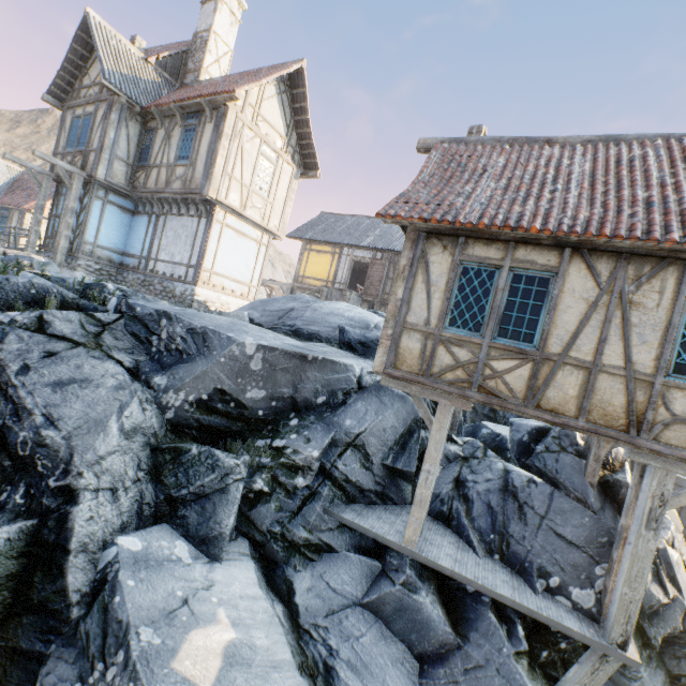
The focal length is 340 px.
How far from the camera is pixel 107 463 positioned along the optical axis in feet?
18.1

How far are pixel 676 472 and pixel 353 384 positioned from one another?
5.60 meters

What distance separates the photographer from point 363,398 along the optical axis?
26.3 ft

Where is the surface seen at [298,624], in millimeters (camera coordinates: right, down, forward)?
(-819, 5181, 6316)

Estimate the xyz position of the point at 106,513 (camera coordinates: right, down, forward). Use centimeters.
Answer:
(-368, 266, 534)

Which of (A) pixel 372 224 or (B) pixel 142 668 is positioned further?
(A) pixel 372 224

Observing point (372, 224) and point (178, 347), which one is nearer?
point (178, 347)

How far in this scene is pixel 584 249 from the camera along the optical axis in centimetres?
562

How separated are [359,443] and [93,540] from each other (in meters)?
4.81

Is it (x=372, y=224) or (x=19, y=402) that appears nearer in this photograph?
(x=19, y=402)

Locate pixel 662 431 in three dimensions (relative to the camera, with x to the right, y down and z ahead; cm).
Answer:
(474, 131, 508)

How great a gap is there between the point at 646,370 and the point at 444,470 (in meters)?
5.04

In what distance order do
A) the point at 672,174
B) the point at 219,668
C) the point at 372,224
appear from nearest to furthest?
the point at 219,668, the point at 672,174, the point at 372,224

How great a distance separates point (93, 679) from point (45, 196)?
16517 mm

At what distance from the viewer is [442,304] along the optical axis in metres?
6.48

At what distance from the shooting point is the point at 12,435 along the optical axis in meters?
5.19

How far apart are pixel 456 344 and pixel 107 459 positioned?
620cm

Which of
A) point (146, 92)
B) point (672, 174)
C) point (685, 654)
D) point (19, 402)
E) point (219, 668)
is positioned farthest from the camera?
point (146, 92)

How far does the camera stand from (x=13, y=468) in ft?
16.9

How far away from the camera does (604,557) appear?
6.09 meters

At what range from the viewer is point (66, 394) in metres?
5.60

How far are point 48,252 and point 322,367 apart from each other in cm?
1401

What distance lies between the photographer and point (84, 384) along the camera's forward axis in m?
5.82
